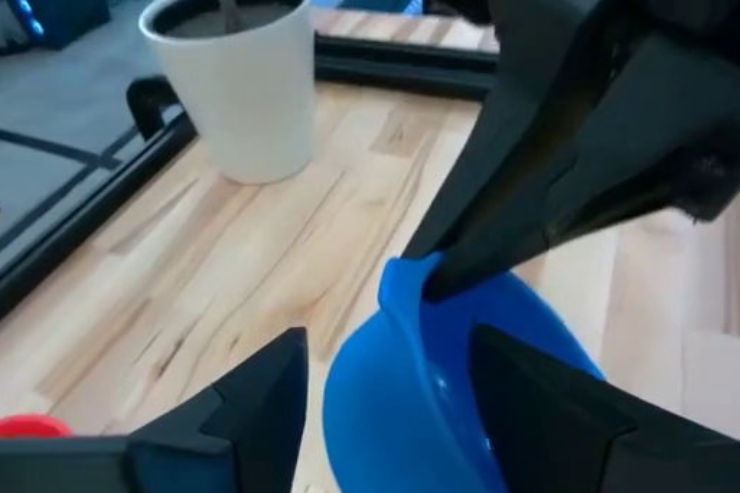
To carry the red cup near (x=23, y=425) over to the light blue cup near (x=411, y=453), should the arm head toward the right side of the frame? Answer: yes
Does the red cup near (x=23, y=425) fail to be farther from the camera than the light blue cup near (x=411, y=453)? Answer: no
Does the light blue cup near (x=411, y=453) miss out on being the less distant of it and the red cup near (x=23, y=425) from the lens? Answer: no
Is the light blue cup near (x=411, y=453)'s pixel column index in the image higher than the red cup near (x=23, y=425)'s? Answer: yes
